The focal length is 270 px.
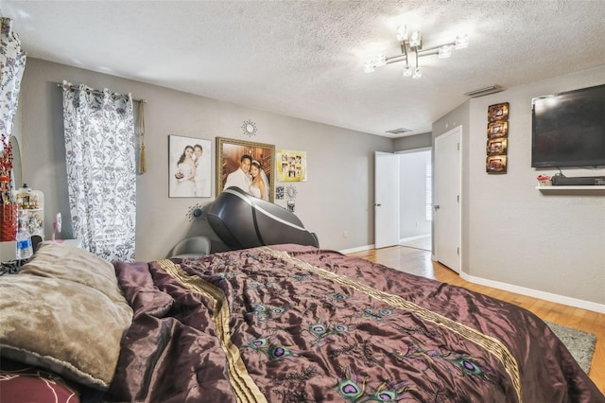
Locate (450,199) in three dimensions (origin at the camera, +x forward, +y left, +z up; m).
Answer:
(4.15, -2.25, 0.04)

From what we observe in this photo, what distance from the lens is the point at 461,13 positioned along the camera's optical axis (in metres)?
1.90

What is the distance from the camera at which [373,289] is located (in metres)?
1.45

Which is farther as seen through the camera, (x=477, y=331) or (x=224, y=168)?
(x=224, y=168)

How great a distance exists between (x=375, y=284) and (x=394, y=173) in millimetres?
4809

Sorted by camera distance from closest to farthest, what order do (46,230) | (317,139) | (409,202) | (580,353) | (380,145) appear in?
(580,353), (46,230), (317,139), (380,145), (409,202)

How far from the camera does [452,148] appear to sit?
4086 millimetres

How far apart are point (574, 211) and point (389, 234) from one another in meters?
3.25

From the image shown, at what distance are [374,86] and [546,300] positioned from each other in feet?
10.0

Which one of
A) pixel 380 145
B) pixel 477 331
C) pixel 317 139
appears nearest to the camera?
pixel 477 331

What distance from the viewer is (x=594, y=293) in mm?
2742

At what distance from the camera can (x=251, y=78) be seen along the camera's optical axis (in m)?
3.01

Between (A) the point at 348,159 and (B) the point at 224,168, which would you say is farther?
(A) the point at 348,159

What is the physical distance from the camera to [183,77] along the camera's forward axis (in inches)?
117

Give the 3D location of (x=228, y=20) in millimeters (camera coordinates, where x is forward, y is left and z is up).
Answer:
(1993, 541, 1321)

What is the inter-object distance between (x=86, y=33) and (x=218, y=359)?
266cm

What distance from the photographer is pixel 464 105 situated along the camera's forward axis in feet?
12.2

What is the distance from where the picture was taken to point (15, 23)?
199 cm

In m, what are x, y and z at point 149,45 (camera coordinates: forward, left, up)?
(2.34, 1.31, 1.33)

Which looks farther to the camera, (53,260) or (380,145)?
(380,145)

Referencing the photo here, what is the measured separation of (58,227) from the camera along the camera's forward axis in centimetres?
243

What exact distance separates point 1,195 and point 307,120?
12.7 ft

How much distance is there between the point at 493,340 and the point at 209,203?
332 centimetres
